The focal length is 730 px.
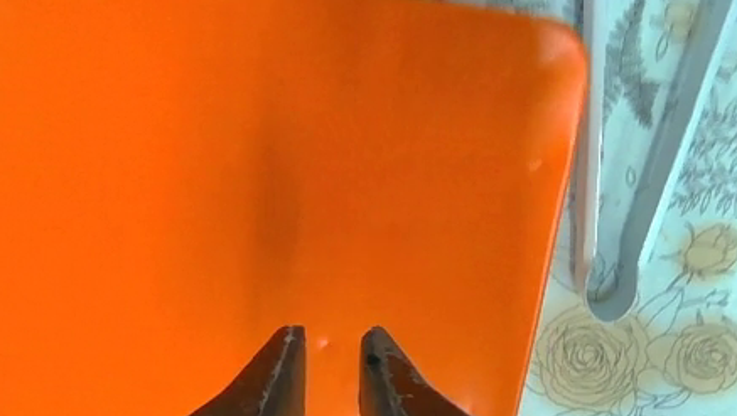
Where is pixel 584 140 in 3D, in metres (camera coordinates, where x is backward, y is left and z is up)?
(-0.263, -0.076, 0.023)

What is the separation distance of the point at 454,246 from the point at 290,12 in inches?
3.00

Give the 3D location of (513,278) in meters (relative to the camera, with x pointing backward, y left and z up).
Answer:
(-0.200, -0.039, -0.020)

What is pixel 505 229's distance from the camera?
0.650 ft

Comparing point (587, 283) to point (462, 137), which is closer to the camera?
point (462, 137)

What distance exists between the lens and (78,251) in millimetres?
212

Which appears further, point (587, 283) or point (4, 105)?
point (587, 283)

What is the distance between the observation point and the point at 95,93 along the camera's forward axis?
0.204 m

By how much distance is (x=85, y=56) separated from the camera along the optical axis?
0.203 meters

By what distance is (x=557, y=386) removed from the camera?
0.273 m

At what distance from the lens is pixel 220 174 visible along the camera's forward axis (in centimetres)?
20.4

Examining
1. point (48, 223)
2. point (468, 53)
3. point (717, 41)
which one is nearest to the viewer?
point (468, 53)

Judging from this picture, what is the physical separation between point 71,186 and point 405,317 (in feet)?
0.341

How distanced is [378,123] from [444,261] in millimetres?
42

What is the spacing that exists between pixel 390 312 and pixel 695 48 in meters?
0.145

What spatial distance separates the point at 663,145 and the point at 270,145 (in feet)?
0.470

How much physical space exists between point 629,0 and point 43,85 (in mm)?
192

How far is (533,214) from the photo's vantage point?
0.645ft

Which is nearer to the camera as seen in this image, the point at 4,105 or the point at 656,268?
the point at 4,105

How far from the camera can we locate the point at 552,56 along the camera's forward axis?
18.9cm

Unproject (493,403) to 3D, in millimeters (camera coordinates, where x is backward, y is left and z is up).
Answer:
(-206, -35, -56)

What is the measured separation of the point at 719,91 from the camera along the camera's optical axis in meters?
0.258

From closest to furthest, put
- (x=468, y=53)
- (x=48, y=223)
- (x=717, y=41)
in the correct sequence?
1. (x=468, y=53)
2. (x=48, y=223)
3. (x=717, y=41)
